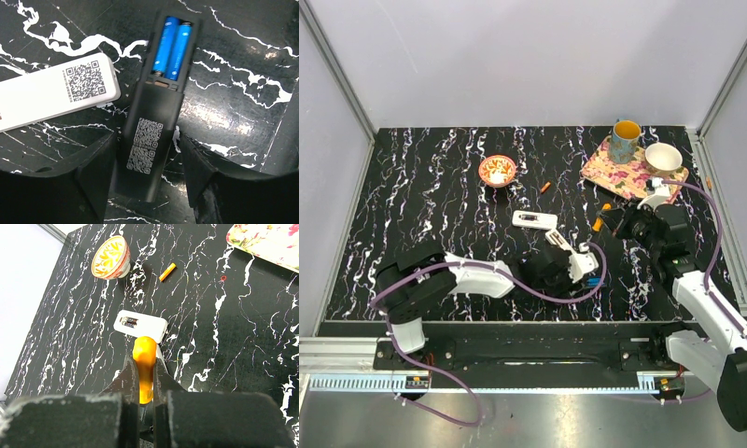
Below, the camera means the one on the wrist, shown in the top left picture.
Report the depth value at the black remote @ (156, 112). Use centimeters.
13.9 cm or so.

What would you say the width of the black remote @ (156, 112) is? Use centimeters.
3.7 cm

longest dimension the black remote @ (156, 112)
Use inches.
It measures roughly 6.1 in.

